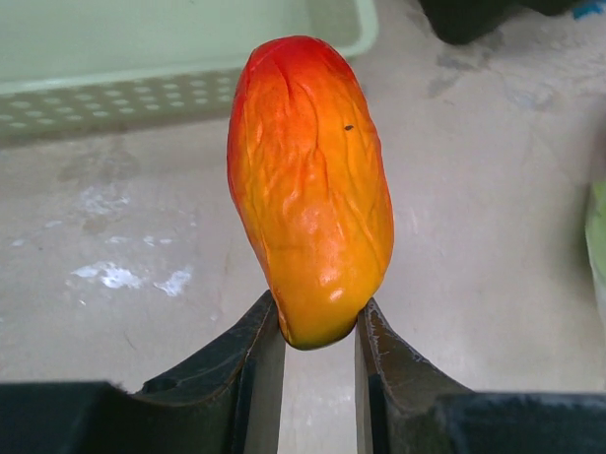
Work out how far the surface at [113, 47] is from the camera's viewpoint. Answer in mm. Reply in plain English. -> Measured from the camera, the surface at [113, 47] is 293 millimeters away.
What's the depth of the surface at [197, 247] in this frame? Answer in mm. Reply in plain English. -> The camera sees the surface at [197, 247] at a depth of 294 millimeters.
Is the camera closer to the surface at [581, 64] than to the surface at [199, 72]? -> No
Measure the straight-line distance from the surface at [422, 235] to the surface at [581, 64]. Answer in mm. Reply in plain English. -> Measured point to point, the surface at [422, 235] and the surface at [581, 64] are 222 millimeters apart.
